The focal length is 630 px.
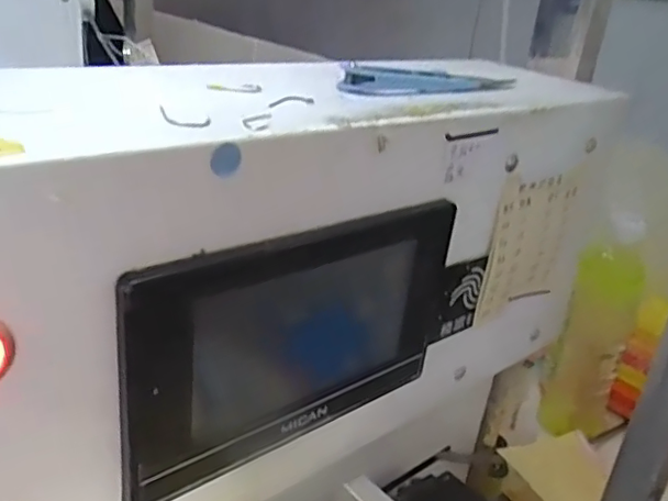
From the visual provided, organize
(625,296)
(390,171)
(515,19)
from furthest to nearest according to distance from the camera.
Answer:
(625,296), (515,19), (390,171)

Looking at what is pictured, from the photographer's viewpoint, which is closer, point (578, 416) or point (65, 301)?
point (65, 301)

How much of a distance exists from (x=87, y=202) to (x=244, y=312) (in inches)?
2.55

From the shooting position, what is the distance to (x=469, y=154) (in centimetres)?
24.9

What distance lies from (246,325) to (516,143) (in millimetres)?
143

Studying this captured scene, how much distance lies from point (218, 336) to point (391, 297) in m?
0.079

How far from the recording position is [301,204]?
0.198 metres

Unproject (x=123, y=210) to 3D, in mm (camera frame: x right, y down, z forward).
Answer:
(-53, -10, 159)

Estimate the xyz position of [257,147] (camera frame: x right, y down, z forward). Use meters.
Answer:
(-0.022, -0.029, 0.179)

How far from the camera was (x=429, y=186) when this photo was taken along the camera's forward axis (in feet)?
0.783

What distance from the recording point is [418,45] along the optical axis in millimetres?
805

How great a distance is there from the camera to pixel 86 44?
63.9 cm

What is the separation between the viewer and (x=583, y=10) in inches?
13.11

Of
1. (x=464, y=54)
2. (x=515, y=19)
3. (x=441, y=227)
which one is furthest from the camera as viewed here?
(x=464, y=54)

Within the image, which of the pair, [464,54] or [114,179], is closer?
[114,179]

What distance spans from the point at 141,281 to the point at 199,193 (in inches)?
1.10

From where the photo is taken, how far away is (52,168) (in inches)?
5.61

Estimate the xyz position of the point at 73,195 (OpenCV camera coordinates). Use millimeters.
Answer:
(-61, -13, 148)

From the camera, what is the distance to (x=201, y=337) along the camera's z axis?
18.8 cm

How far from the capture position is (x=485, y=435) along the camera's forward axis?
0.447 metres

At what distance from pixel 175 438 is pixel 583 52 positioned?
0.288 m

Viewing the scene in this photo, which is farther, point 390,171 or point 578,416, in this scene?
point 578,416

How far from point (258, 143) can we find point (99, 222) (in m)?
0.049
